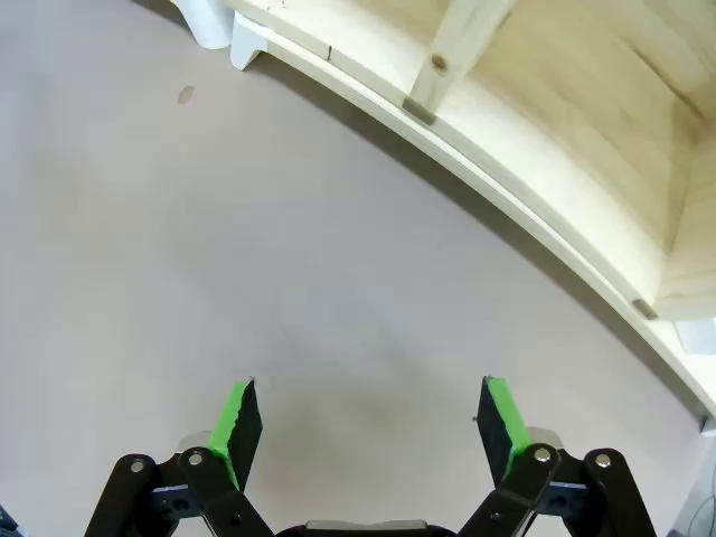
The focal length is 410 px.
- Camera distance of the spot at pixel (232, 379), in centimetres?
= 23.9
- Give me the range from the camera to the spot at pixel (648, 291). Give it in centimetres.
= 21.7
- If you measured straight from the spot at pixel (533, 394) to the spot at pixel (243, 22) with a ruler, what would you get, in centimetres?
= 32.5
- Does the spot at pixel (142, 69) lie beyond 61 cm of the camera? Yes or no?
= No.
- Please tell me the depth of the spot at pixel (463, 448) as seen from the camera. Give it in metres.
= 0.251
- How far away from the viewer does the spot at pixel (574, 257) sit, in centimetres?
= 23.3
